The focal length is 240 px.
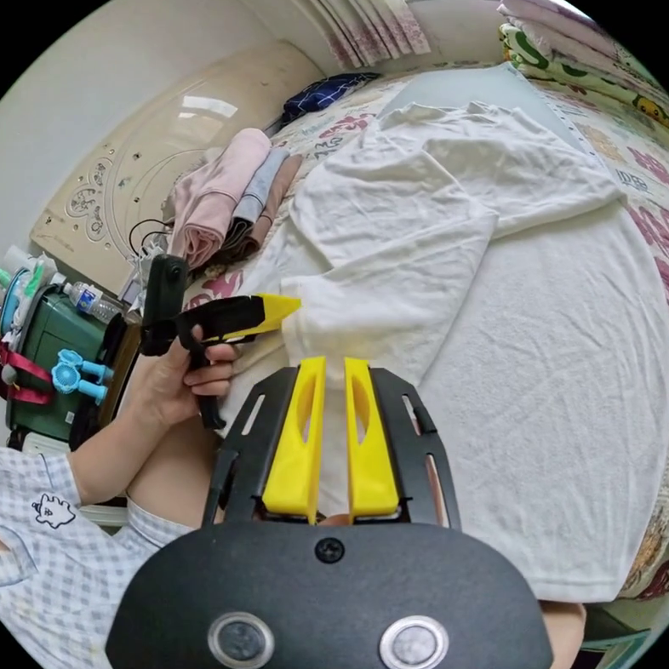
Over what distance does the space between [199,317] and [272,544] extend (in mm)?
220

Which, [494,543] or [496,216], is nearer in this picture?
[494,543]

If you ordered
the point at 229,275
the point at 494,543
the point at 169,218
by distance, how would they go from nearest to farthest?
the point at 494,543, the point at 229,275, the point at 169,218

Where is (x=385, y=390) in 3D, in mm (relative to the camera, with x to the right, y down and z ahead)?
(21, 22, 94)

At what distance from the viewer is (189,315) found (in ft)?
0.687

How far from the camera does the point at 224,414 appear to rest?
10.83 inches

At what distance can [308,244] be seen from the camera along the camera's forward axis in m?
0.354

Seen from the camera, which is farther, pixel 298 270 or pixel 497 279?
pixel 298 270

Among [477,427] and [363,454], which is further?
[477,427]

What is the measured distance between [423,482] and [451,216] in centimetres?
28.7

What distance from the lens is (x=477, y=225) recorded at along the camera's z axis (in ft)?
0.669

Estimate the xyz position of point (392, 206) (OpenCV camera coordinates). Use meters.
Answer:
(0.079, -0.177, 0.302)

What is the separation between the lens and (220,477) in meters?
0.059

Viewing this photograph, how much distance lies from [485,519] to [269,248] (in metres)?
0.473

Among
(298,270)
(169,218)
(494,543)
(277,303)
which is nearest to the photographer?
(494,543)

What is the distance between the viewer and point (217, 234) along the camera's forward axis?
416 millimetres

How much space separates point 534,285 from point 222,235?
1.627 ft

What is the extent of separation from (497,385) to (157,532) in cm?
51.7

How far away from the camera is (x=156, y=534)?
236mm

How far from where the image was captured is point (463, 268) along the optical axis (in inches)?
7.95

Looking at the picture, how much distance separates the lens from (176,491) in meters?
0.294

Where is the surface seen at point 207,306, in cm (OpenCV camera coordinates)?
(-12.2, -2.9, 21.3)

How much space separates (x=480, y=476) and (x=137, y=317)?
3.018ft
